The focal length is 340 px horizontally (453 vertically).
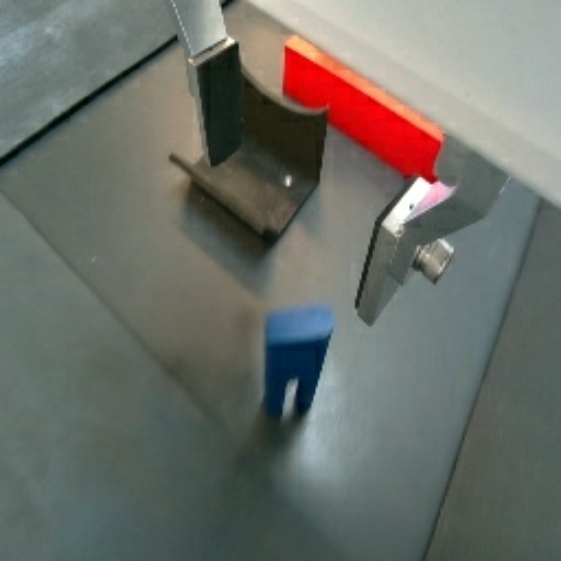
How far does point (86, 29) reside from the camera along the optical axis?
429mm

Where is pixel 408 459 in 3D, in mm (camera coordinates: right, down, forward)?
(104, 103, 262)

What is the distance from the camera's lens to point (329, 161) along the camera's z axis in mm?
401

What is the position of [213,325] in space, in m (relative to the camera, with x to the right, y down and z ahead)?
(-0.054, 0.030, 0.306)

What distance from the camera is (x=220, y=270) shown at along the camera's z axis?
331mm

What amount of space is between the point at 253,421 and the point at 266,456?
0.023m

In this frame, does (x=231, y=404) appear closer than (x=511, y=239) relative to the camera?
Yes

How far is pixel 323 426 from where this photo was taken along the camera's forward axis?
0.888ft

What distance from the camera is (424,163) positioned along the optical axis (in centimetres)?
37.0

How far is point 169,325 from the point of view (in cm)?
30.4

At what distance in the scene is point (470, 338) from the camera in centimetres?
30.8

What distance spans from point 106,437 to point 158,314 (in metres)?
0.115

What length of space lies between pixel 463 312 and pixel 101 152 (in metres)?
0.409

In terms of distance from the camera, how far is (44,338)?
9.43 inches

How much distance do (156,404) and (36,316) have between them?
4.15 inches

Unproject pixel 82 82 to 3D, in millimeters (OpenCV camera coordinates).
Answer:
(-242, -188, 427)

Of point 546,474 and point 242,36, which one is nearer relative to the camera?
point 546,474

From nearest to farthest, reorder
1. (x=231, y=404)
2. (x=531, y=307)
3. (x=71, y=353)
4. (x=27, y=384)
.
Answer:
1. (x=27, y=384)
2. (x=71, y=353)
3. (x=231, y=404)
4. (x=531, y=307)

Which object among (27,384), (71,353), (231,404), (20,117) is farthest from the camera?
(20,117)

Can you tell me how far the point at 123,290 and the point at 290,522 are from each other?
0.688ft

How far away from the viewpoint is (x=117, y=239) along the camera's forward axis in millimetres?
342

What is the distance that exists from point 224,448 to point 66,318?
0.143 meters

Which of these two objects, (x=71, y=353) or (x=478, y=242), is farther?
(x=478, y=242)
